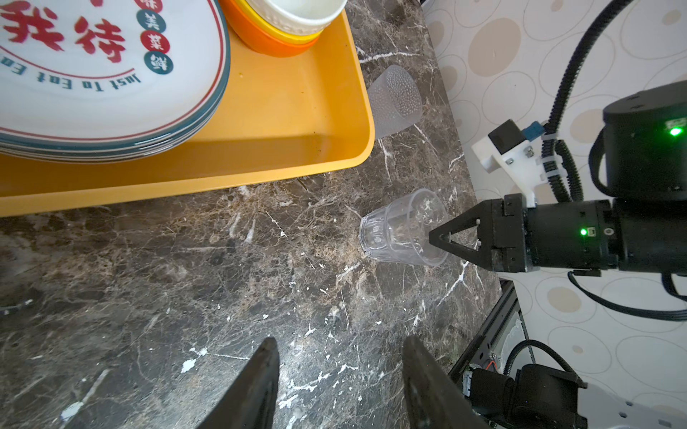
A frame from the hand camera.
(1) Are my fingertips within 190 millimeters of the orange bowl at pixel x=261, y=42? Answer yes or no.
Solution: no
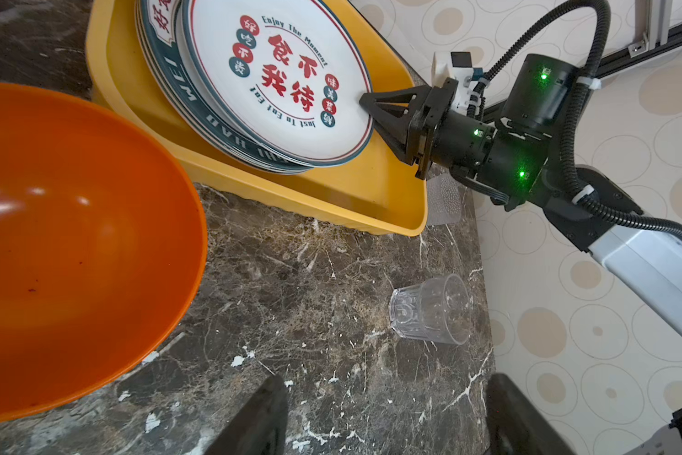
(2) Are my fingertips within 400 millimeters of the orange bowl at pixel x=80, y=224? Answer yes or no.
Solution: yes
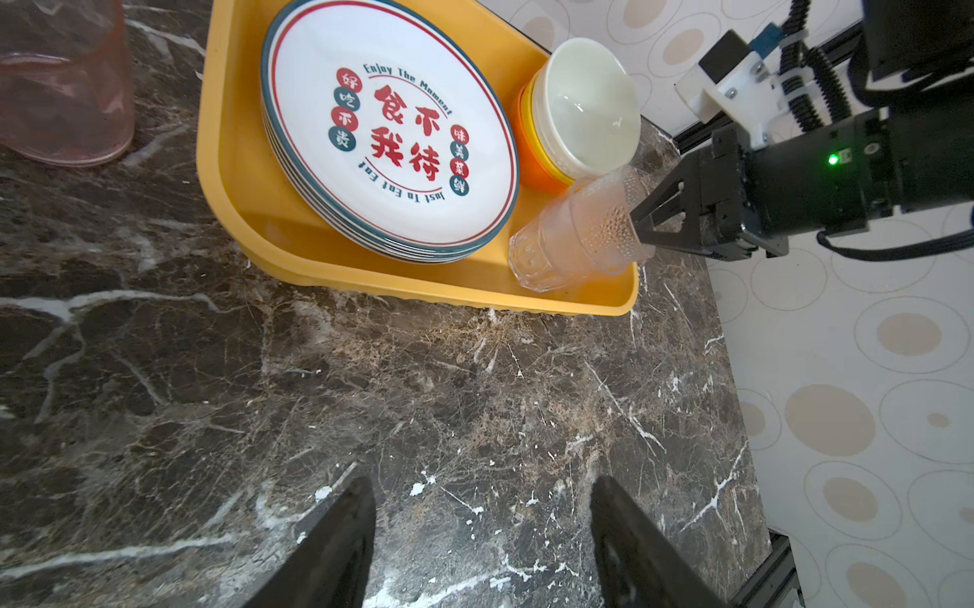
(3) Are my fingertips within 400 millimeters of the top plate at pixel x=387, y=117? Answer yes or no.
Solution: yes
